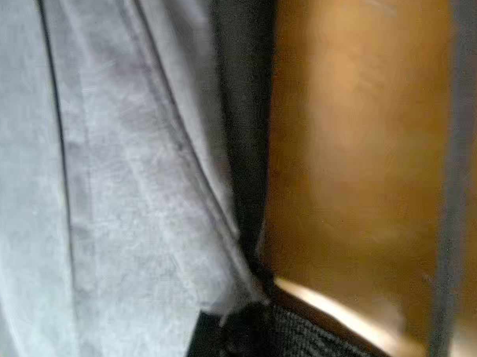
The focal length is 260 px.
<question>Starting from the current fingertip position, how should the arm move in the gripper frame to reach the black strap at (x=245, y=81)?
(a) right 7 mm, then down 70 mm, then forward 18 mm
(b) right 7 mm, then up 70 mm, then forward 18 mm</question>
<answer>b</answer>
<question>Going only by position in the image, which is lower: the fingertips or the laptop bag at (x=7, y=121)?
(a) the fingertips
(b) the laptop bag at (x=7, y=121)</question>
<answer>a</answer>
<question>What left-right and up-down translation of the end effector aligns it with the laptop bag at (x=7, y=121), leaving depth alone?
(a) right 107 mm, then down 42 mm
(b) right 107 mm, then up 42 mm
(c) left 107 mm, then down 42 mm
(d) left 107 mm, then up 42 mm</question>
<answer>d</answer>
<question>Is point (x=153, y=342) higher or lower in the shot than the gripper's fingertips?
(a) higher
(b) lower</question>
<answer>b</answer>
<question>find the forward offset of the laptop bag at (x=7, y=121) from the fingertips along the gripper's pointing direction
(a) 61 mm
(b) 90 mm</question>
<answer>a</answer>
